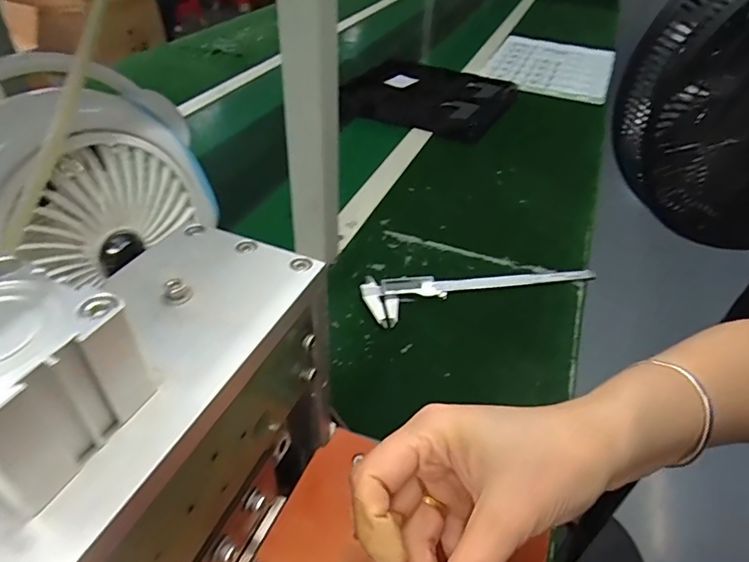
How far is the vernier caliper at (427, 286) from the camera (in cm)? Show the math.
Edges: (359, 286), (594, 279)
Real span ≈ 27.8 cm
Span in pixels = √((594 - 359)² + (286 - 279)²) = 235 px
Focal length ≈ 500 px
Depth = focal length · real span / span in pixels = 500 · 27.8 / 235 = 59.1 cm
